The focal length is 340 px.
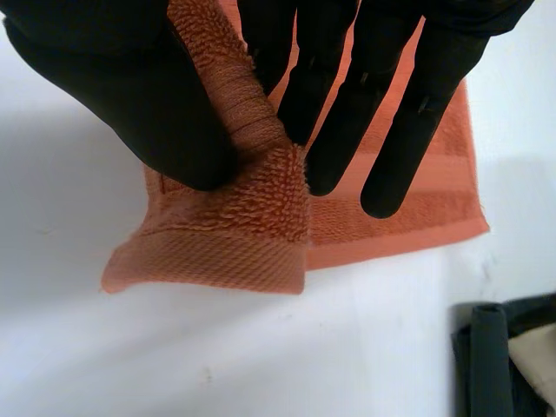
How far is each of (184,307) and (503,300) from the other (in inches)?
11.41

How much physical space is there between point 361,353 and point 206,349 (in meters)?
0.111

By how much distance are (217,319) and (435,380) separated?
0.186 m

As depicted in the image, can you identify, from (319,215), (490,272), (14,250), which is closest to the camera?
(14,250)

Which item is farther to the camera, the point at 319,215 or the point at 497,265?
the point at 497,265

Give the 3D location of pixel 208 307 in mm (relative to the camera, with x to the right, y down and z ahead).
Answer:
(-39, 60, 201)

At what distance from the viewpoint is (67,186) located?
17.8 centimetres

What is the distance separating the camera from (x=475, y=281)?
0.979 feet

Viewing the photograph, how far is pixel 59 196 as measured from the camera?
17.6 centimetres

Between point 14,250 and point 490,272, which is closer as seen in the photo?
point 14,250

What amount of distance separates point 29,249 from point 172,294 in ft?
0.244

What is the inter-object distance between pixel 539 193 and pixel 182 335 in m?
0.386

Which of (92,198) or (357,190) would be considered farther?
(357,190)

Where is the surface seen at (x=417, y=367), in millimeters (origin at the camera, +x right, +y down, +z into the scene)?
(109, 123, 259)

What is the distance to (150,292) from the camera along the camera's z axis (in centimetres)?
18.9

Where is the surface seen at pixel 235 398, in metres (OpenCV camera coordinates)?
(-0.023, 0.114, 0.201)

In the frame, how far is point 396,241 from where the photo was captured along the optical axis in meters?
0.259

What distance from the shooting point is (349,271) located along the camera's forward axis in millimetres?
242

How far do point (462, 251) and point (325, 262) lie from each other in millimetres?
142

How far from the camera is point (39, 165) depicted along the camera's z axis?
0.174m

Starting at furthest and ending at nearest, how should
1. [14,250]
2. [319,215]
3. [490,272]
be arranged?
[490,272]
[319,215]
[14,250]

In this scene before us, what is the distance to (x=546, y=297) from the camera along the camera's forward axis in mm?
345

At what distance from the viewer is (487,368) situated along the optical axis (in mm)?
247
